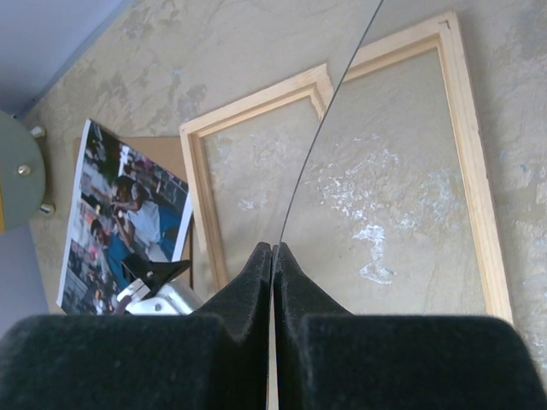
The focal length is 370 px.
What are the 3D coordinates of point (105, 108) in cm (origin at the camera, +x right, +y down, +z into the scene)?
(-27.5, -15.9, 61.0)

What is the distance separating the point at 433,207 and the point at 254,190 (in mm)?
204

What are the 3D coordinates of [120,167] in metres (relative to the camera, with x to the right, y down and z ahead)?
(-0.243, -0.059, 0.592)

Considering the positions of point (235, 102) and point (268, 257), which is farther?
point (235, 102)

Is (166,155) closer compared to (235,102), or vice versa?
(235,102)

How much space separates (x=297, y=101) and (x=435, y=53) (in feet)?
0.466

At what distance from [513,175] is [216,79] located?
1.121 feet

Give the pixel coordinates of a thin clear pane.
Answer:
[321, 142]

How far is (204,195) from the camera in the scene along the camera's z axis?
493 millimetres

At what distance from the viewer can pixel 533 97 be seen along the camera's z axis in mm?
283

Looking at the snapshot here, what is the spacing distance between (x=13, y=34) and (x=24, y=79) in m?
0.140

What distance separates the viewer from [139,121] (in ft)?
1.841

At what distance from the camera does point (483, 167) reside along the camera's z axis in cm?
30.5

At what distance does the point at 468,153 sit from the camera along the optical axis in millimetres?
311

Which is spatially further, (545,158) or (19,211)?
(19,211)

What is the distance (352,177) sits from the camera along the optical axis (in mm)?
374

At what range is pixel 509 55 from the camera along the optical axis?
0.290m

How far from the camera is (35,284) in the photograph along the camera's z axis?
2.708ft
